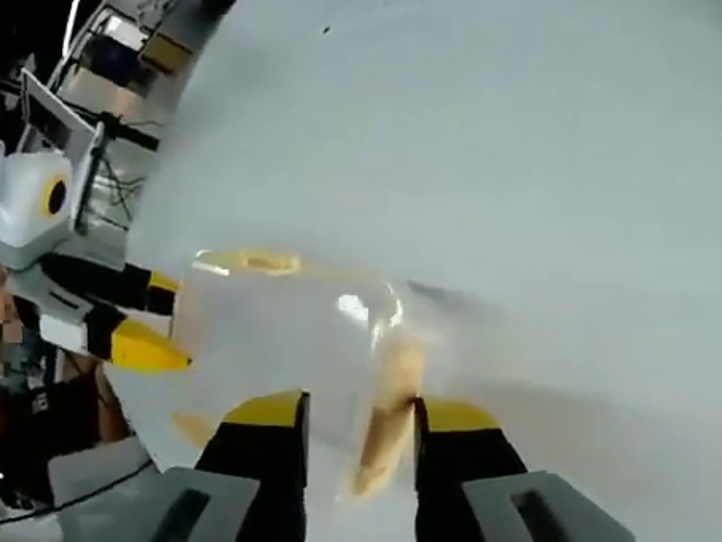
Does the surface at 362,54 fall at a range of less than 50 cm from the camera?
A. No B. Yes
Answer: B
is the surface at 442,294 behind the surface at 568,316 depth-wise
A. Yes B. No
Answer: A
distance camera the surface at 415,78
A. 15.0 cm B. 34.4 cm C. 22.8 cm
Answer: C
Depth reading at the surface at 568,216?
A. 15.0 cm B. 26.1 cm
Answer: A
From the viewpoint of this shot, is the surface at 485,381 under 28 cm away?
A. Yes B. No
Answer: A
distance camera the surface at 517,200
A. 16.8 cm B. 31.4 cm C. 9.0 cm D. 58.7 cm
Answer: A
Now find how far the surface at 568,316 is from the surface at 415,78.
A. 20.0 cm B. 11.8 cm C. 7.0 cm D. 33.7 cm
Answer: A
